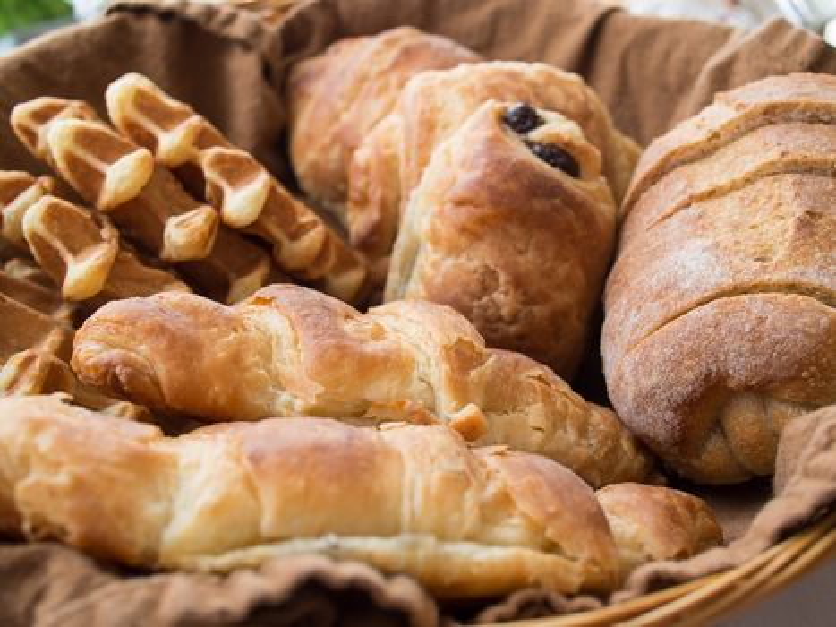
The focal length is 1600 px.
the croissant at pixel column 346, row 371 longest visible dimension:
14.1cm
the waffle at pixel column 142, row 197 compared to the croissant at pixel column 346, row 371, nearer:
The croissant
